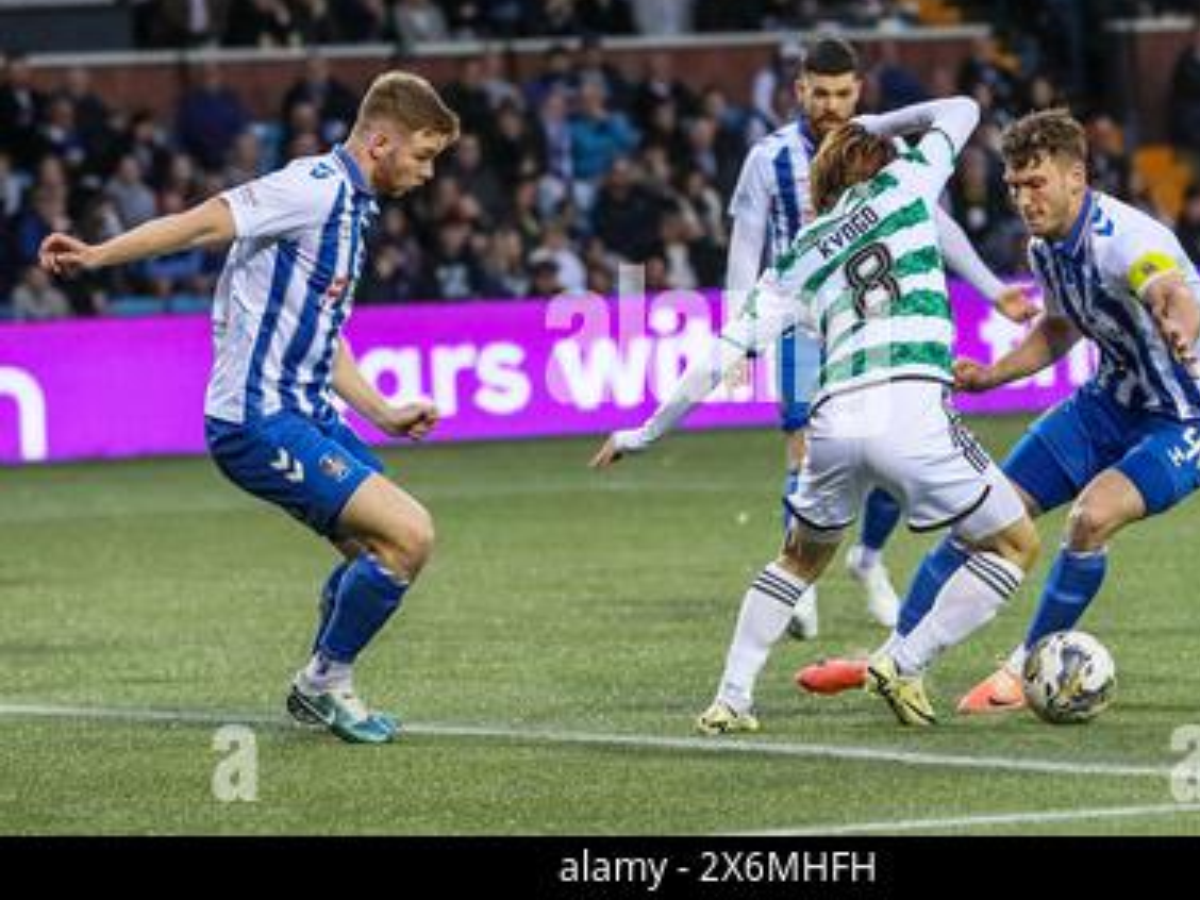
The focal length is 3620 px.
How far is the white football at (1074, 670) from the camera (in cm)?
1160.9
